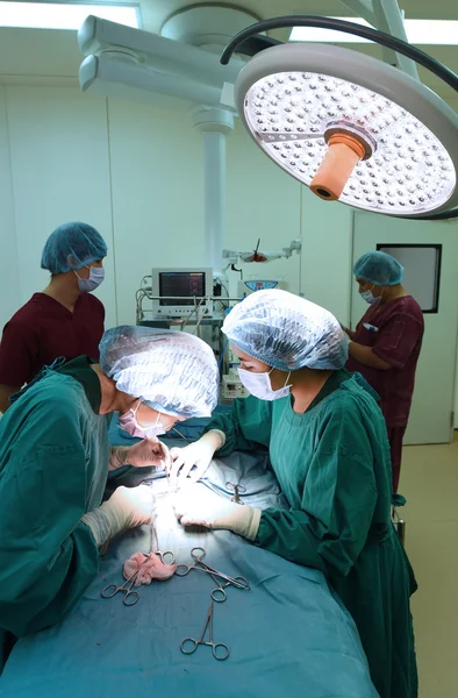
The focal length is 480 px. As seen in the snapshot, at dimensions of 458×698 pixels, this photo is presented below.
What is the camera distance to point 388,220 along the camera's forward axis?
3.49m

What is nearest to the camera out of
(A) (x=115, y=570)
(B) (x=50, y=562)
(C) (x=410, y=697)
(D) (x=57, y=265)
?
(B) (x=50, y=562)

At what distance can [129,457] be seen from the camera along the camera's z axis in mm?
1623

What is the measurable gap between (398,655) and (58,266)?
176 cm

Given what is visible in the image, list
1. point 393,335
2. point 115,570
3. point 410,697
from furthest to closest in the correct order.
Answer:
point 393,335
point 410,697
point 115,570

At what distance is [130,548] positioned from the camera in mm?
1227

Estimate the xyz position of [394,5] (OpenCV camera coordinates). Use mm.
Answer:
(223, -462, 650)

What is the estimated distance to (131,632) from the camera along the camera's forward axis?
0.95 metres

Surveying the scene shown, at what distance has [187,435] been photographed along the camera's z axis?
203cm

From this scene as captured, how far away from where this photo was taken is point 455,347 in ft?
12.1

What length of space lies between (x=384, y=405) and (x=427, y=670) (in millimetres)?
1121

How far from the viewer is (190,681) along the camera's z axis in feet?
2.79

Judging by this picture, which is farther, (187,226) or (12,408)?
(187,226)

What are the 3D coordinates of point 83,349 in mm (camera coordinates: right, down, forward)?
(-610, 2, 2021)

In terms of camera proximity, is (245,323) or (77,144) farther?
(77,144)

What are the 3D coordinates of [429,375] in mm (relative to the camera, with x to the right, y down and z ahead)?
(1540, 201, 3711)

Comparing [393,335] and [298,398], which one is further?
[393,335]

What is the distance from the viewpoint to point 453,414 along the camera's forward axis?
3844 mm

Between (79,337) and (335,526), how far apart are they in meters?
1.32

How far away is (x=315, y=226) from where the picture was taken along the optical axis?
137 inches

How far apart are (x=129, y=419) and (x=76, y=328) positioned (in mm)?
773

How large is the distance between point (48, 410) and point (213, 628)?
561 millimetres

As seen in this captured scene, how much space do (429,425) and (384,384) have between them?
1596 millimetres
